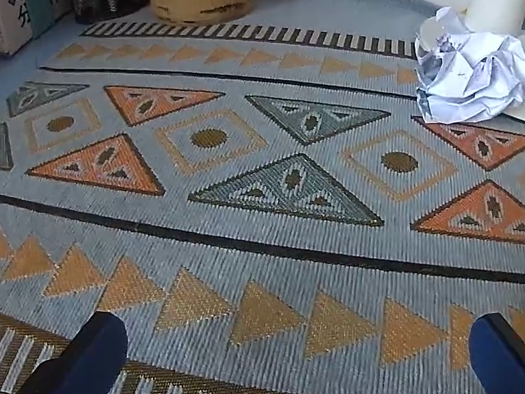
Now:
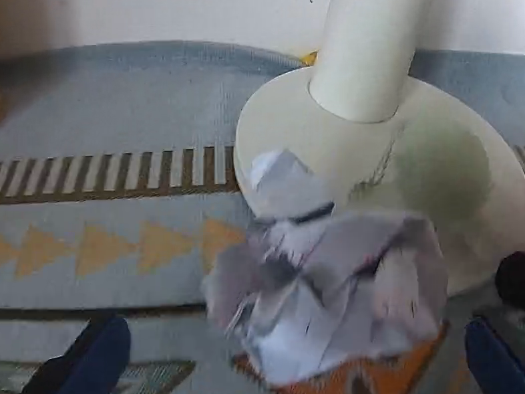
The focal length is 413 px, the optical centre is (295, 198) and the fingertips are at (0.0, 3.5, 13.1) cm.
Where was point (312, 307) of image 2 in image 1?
[465, 61]
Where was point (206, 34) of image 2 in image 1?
out of view
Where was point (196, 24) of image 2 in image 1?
out of view
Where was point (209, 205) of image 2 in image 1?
[401, 61]
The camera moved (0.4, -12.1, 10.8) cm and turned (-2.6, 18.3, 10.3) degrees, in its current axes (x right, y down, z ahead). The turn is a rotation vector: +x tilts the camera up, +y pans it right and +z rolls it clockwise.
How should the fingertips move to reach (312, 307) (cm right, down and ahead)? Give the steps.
Match in image 1: (465, 61)
Lens distortion: too large to triangulate
Depth by eye ≈ 10.4 cm
Right of the camera = (x - centre x) × depth / focal length = (312 - 295) × 10.4 / 413 = 0.4 cm
Down from the camera = (y - centre y) × depth / focal length = (307 - 198) × 10.4 / 413 = 2.7 cm
Offset = (right, down, depth) - fingertips = (0.4, 2.7, 10.4) - (0.0, 3.5, 13.1) = (0.4, -0.8, -2.7) cm
If I closed now, would that point be between the fingertips? maybe
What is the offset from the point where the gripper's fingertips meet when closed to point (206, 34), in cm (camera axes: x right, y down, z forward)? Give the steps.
Match in image 1: out of view, so can't triangulate
Depth by eye ≈ 24.5 cm
Right of the camera ≈ -5.7 cm
Down from the camera ≈ -10.5 cm
Offset = (right, down, depth) - fingertips = (-5.7, -10.5, 24.5) - (0.0, 3.5, 13.1) = (-5.7, -14.0, 11.4) cm
If I closed now, would that point be between the fingertips? no
